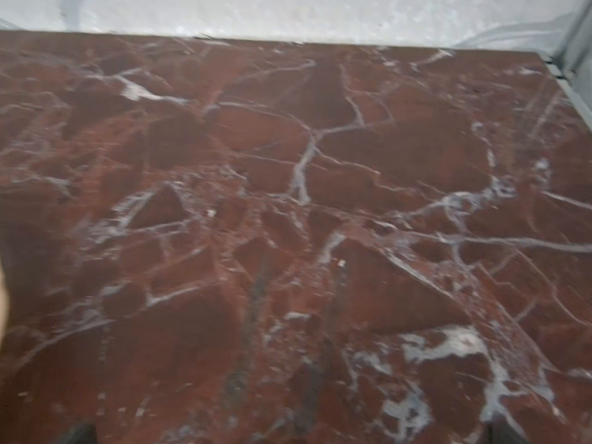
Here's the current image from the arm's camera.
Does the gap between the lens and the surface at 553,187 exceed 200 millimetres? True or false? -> true
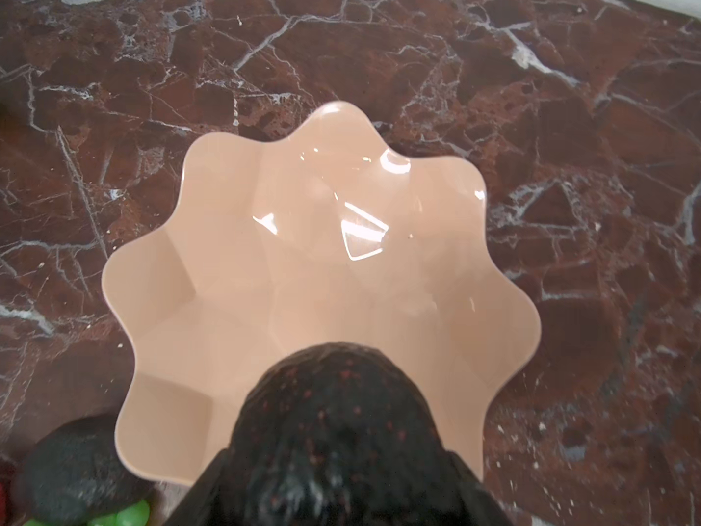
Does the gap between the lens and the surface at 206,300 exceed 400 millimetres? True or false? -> false
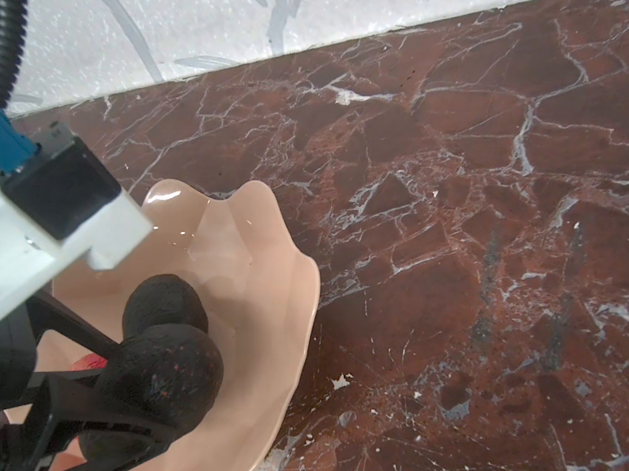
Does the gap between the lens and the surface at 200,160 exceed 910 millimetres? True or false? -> false
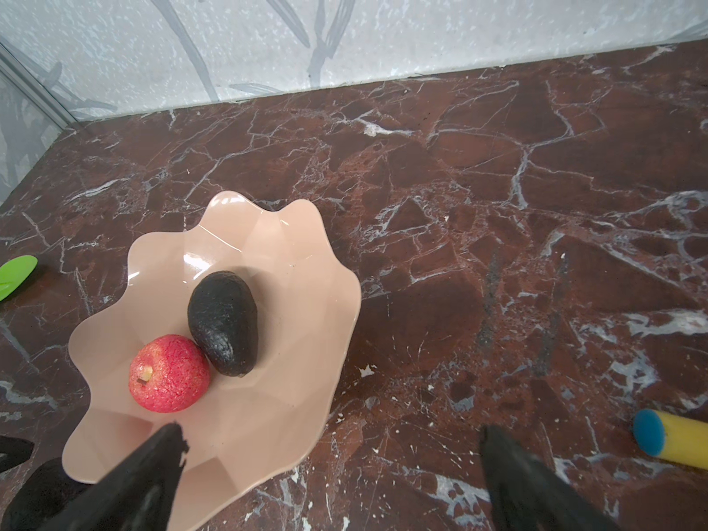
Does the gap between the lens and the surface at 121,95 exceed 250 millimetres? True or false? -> true
